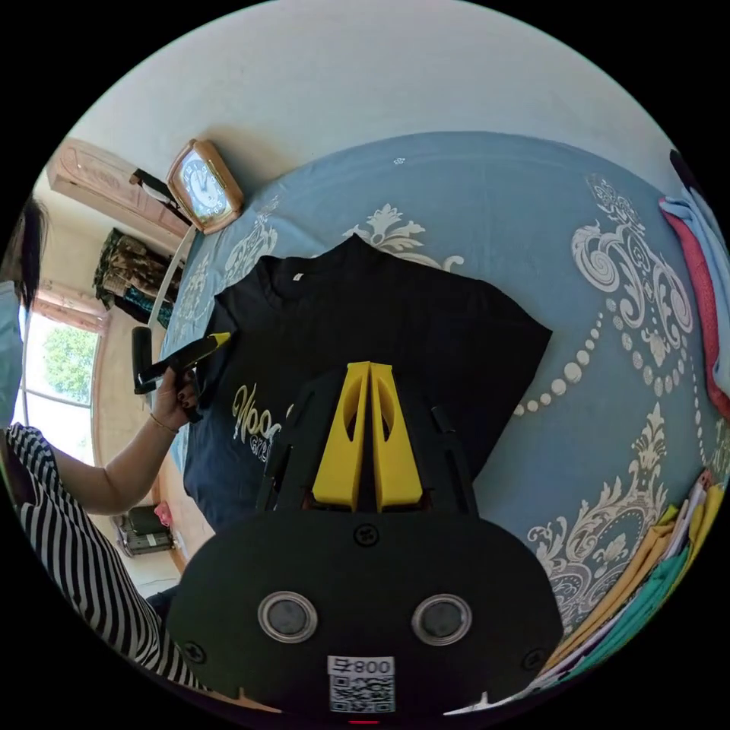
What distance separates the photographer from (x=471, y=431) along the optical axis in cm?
20.2

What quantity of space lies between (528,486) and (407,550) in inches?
8.53

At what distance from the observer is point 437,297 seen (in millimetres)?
241

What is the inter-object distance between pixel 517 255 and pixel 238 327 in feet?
1.74

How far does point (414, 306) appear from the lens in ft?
0.83

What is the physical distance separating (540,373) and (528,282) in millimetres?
111

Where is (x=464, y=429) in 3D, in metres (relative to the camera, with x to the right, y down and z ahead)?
(0.100, 0.060, 0.205)

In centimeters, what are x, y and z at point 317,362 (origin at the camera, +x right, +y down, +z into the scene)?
(-7.5, -1.3, 30.7)

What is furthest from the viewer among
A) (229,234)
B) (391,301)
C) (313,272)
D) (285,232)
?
(229,234)

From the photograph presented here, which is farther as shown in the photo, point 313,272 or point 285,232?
point 285,232

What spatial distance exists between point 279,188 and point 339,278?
55.6 centimetres

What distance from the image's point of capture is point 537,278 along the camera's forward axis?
0.20 metres

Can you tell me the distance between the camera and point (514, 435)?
0.19 meters

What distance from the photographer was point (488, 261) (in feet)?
0.74

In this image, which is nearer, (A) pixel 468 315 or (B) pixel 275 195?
(A) pixel 468 315

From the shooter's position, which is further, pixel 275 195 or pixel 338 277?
pixel 275 195

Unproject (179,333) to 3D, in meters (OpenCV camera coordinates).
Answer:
(-0.783, -0.157, 0.670)

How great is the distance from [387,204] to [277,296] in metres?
0.26

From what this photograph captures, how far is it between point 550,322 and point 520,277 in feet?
0.22

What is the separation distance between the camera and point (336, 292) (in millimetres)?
311

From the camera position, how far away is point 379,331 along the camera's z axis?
0.27 metres

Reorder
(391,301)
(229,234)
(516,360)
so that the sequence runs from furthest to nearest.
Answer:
(229,234), (391,301), (516,360)

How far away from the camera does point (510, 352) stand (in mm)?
195
